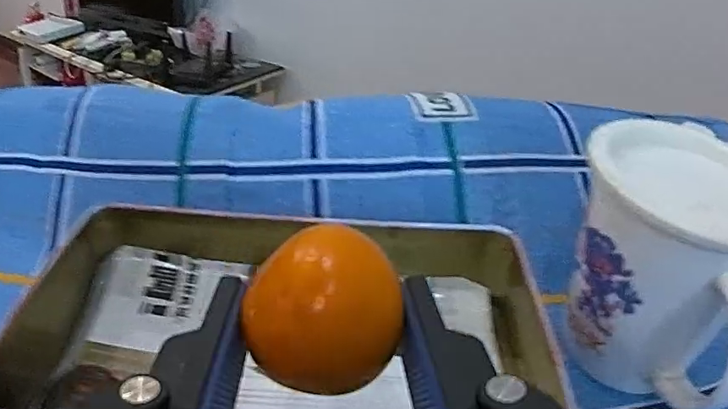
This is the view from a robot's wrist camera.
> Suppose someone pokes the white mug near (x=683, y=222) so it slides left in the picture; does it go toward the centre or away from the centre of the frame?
Toward the centre.
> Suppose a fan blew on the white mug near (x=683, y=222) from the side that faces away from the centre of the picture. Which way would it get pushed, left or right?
Left.
